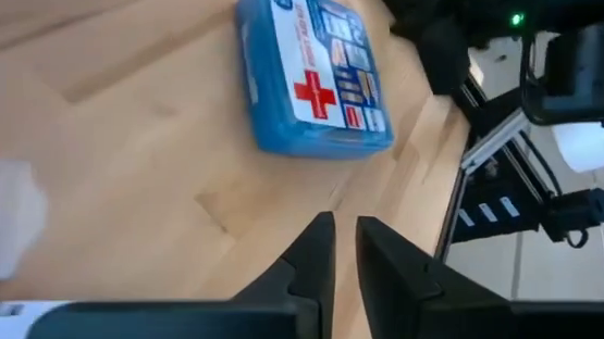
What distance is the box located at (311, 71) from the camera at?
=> Around 29 cm
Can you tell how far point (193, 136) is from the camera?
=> Around 25 cm
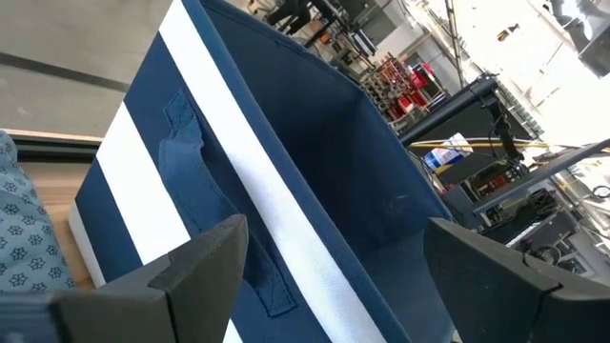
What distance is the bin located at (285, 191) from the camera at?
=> Around 15 cm
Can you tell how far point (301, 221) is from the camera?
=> Around 15 cm
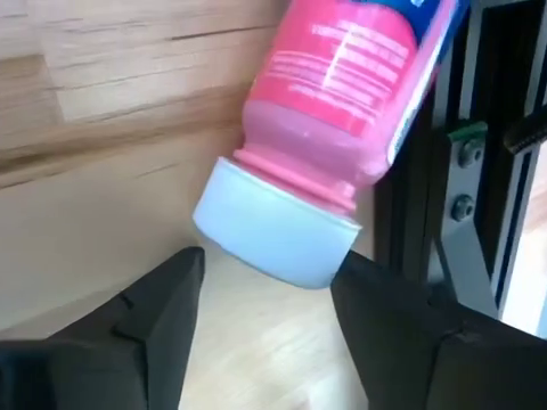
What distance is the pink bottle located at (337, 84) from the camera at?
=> Around 8 cm
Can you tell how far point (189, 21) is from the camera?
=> Around 9 cm
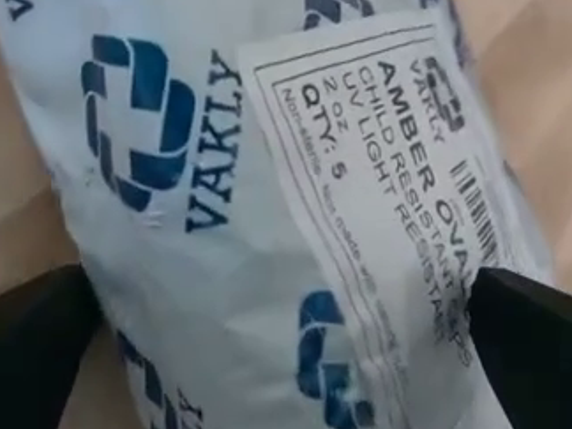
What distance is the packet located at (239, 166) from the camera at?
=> Around 8 cm
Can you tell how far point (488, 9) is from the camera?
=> Around 18 cm
